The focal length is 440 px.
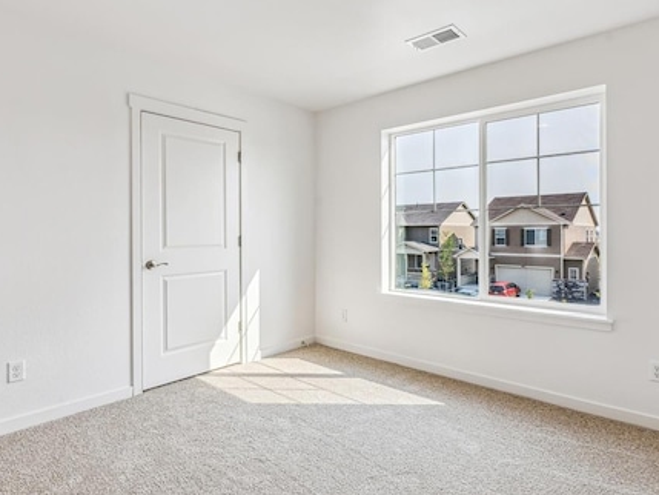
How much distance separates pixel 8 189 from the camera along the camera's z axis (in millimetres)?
2787

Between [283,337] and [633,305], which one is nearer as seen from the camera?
[633,305]

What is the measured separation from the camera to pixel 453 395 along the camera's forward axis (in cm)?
311

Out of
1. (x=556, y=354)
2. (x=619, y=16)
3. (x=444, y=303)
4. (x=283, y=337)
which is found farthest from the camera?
(x=283, y=337)

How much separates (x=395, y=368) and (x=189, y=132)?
2.59 meters

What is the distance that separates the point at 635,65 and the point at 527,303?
5.58 feet

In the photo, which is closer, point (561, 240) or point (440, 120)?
point (561, 240)

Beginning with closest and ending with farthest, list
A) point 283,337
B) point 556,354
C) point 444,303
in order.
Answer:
point 556,354
point 444,303
point 283,337

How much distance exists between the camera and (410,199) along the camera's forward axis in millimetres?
3982

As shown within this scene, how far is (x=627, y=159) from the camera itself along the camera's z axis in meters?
2.52

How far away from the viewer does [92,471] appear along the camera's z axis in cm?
232

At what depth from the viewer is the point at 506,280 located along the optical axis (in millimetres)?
3304

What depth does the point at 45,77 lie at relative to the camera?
2.91 meters

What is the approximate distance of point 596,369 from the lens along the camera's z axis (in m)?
2.68

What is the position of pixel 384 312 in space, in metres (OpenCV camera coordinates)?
(0.53, 0.60, 4.01)

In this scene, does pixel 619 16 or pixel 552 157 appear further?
pixel 552 157

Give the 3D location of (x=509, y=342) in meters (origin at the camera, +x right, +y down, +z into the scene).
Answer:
(1.33, 0.69, 3.12)

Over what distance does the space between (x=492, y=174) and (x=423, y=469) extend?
2.22 meters

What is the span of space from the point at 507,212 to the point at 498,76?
3.37 feet

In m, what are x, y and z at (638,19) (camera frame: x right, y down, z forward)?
(1.84, -1.36, 2.42)

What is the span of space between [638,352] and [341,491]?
193cm

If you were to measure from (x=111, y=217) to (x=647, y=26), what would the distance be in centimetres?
366

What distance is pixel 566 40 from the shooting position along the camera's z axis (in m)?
2.74
